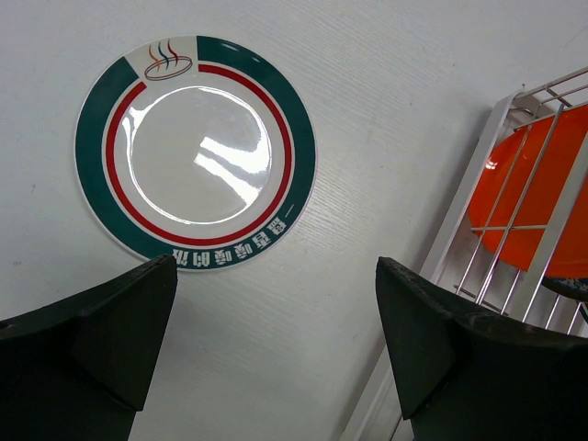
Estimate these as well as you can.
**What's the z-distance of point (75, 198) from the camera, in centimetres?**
30.0 centimetres

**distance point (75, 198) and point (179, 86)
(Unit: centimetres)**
13.0 centimetres

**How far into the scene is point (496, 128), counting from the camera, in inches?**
14.0 inches

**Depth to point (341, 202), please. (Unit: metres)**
0.348 metres

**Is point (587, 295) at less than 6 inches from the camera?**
no

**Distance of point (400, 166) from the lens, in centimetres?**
36.2 centimetres

